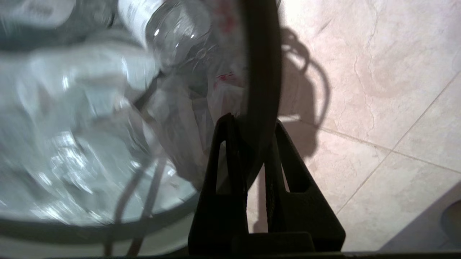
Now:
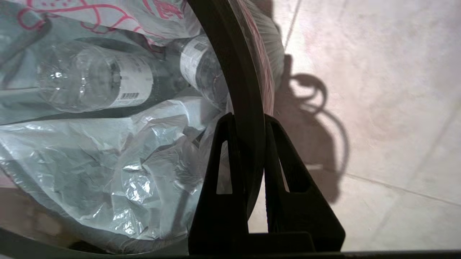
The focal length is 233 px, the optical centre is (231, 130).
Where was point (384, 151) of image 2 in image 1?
[379, 109]
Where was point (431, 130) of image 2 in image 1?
[432, 89]
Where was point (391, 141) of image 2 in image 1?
[389, 98]
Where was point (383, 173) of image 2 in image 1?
[373, 133]
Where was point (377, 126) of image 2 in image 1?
[378, 81]
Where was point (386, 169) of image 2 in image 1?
[378, 128]
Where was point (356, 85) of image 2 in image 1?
[366, 31]
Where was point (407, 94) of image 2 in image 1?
[418, 46]
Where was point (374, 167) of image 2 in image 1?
[366, 126]
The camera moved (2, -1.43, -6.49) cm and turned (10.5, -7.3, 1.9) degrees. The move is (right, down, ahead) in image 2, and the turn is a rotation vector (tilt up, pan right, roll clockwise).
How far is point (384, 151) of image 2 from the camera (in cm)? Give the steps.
In image 1: (379, 109)
Lens distortion: small
With the camera's turn undone = (379, 109) rotated by (-10.5, 7.3, -1.9) degrees = (424, 146)
Parallax in x = 424 − 384 = 40 px
Pixels from centre = 424 − 231 = 193 px
Depth = (focal length × move right − pixels from centre × move ahead) ÷ parallax = (233 × 2 − 193 × (-6.49)) ÷ 40 = (466 − (-1252.57)) ÷ 40 = 1718.57 ÷ 40 = 43.0 cm
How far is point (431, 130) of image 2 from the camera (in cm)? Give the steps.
In image 1: (432, 89)
Lens distortion: small
With the camera's turn undone = (432, 89) rotated by (-10.5, 7.3, -1.9) degrees = (485, 122)
Parallax in x = 485 − 431 = 54 px
Pixels from centre = 485 − 231 = 254 px
Depth = (focal length × move right − pixels from centre × move ahead) ÷ parallax = (233 × 2 − 254 × (-6.49)) ÷ 54 = (466 − (-1648.46)) ÷ 54 = 2114.46 ÷ 54 = 39.2 cm
